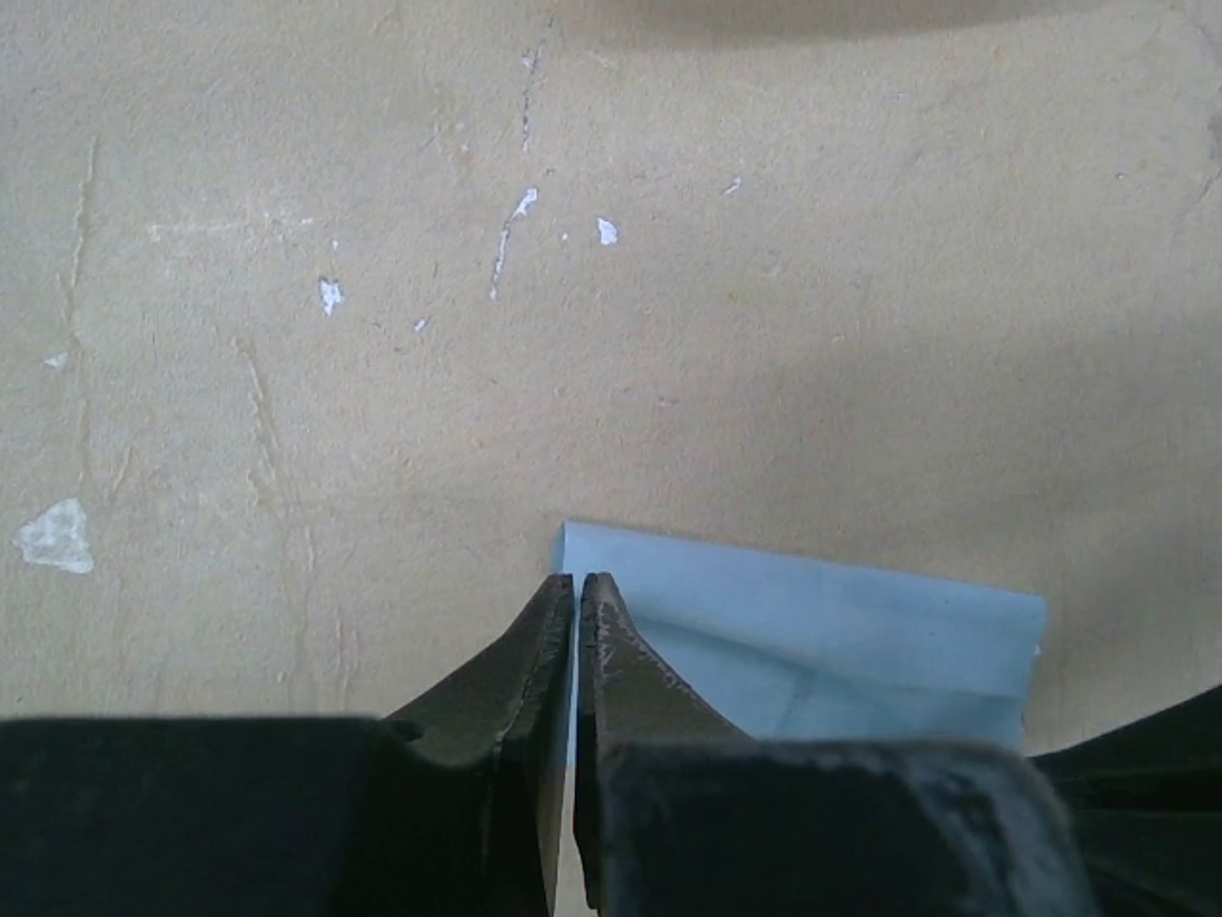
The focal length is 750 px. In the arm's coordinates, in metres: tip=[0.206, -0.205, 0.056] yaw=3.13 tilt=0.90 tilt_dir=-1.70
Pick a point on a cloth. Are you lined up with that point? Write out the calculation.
Cloth: pixel (821, 640)
Where the gripper would land if lowered vertically: (564, 572)
Gap right in the picture ≈ 0.069 m
Gap up in the picture ≈ -0.019 m
Picture right, in the arm's axes = (cos(yaw), sin(yaw)) = (cos(3.13), sin(3.13)) = (-1.000, 0.012)
Picture up, in the arm's axes = (-sin(yaw), cos(yaw)) = (-0.012, -1.000)
Move = gap right × picture right + gap up × picture up = 0.069 × (-1.000, 0.012) + (-0.019) × (-0.012, -1.000) = (-0.069, 0.020) m
New position = tip + move = (0.206, -0.205) + (-0.069, 0.020) = (0.137, -0.185) m
Distance to move = √((-0.069)² + 0.020²) = 0.072 m
Lined up (within 0.02 m)? 0.072 ≥ 0.02, so no
